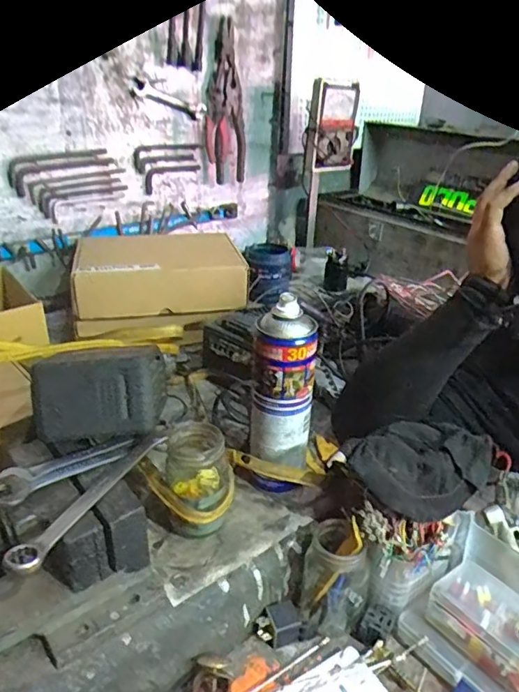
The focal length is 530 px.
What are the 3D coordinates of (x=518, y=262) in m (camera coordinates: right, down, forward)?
(0.263, -0.085, 0.539)

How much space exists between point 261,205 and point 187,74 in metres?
0.330

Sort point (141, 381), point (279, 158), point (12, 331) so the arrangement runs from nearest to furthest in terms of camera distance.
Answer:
1. point (141, 381)
2. point (12, 331)
3. point (279, 158)

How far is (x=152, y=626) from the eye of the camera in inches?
18.09

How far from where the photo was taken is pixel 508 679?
465 millimetres

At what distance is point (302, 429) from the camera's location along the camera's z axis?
57.4cm

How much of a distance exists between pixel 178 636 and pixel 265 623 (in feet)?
0.328

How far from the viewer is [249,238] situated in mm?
1259

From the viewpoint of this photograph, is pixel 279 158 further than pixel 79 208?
Yes

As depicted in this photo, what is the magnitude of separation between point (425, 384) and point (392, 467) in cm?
13.0

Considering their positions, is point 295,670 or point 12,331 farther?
point 12,331

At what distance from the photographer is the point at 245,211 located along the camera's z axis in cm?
120.6

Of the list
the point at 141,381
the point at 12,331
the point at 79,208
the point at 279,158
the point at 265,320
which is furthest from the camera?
the point at 279,158

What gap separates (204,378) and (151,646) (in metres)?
0.407

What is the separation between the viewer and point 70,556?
42.0 cm

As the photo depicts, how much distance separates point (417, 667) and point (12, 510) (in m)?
0.395

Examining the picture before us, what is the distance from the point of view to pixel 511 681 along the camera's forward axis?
463 mm

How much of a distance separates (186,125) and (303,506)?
0.772 meters

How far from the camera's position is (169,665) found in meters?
0.469

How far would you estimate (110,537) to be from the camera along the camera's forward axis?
17.24 inches

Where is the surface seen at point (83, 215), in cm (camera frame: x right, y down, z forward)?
(-32.3, -24.0, 97.4)

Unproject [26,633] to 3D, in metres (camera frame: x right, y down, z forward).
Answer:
(-0.184, 0.227, 0.421)

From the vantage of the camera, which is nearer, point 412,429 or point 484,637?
point 484,637
